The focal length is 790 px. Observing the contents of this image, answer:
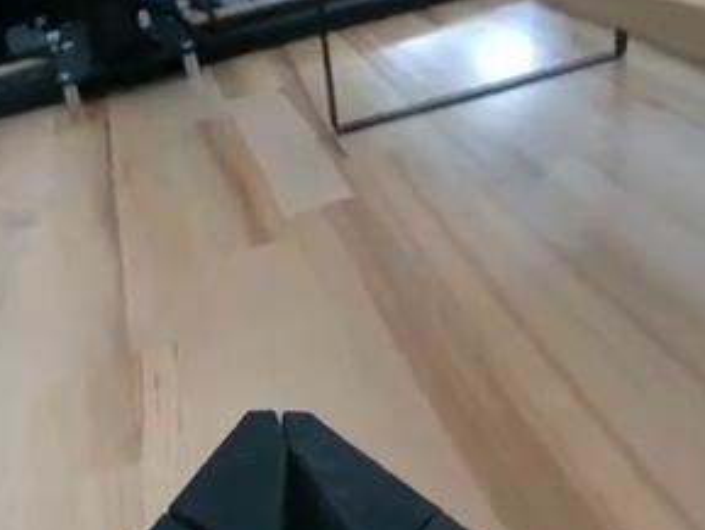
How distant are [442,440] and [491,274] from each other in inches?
4.19

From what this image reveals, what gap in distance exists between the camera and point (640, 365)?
314mm

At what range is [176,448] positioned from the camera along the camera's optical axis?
0.30 metres

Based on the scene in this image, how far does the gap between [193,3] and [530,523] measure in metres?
0.58

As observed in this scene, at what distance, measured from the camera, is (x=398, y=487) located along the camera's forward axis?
0.08 meters

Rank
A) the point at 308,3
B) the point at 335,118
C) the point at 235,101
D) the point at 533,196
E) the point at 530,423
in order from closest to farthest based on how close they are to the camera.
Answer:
the point at 530,423 → the point at 533,196 → the point at 335,118 → the point at 235,101 → the point at 308,3

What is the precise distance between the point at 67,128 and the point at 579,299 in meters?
0.43

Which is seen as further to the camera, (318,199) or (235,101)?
(235,101)

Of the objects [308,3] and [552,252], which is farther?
[308,3]

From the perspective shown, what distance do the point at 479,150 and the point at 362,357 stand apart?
194 millimetres

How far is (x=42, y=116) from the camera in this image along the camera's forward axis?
0.65 m

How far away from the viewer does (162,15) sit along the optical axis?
681 mm

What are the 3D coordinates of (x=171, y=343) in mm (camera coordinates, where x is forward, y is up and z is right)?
(356, -36, -83)

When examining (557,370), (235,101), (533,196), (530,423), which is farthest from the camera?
(235,101)

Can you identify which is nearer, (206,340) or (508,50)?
(206,340)

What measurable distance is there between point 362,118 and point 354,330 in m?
0.23

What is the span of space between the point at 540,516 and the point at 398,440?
0.182 feet

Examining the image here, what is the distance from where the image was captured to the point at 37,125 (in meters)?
0.63

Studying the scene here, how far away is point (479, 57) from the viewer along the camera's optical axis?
1.999ft

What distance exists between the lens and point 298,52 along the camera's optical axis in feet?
2.23

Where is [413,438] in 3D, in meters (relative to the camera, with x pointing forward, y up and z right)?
(0.292, -0.063, 0.021)

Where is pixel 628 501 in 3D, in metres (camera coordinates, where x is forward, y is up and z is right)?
(0.261, -0.074, 0.085)

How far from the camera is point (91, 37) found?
0.67m
